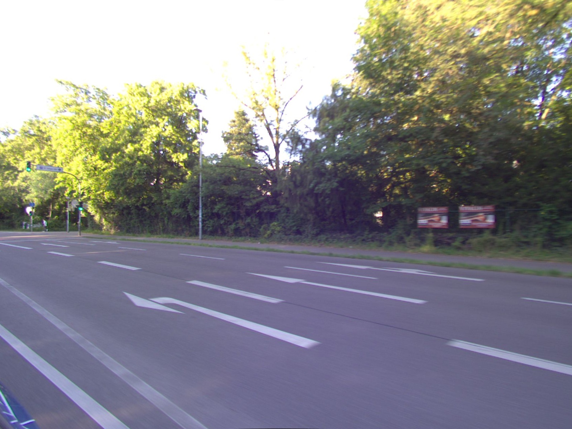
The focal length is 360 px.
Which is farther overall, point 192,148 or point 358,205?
point 192,148

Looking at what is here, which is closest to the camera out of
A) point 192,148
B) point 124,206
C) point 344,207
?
point 344,207

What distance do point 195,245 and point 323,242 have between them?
666 cm

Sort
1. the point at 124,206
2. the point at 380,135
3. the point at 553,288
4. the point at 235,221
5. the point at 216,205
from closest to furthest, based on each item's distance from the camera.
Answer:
the point at 553,288
the point at 380,135
the point at 216,205
the point at 235,221
the point at 124,206

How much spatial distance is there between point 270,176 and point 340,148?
11671 millimetres

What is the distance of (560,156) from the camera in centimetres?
1218

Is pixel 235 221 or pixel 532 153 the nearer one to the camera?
pixel 532 153

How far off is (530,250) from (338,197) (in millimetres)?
7576

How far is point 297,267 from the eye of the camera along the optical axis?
9998mm

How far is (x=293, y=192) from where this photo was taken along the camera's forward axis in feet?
62.6

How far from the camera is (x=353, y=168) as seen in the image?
1684cm

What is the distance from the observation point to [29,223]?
49.7 metres

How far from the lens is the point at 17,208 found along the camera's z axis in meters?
54.4

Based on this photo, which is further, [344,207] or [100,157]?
[100,157]

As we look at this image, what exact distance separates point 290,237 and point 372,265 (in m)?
9.74

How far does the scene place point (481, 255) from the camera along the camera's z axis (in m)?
12.6

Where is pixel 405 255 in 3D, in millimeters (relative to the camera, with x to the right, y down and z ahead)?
(4304, 1415, 12867)

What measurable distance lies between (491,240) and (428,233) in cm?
241

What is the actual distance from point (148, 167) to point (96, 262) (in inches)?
709

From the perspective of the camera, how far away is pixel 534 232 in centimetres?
1242

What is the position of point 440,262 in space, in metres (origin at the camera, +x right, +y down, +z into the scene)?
(4.54, 1.38, 10.54)

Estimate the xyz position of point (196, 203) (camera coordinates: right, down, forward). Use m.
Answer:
(-6.41, -0.76, 25.30)

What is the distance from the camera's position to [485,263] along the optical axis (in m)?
9.88
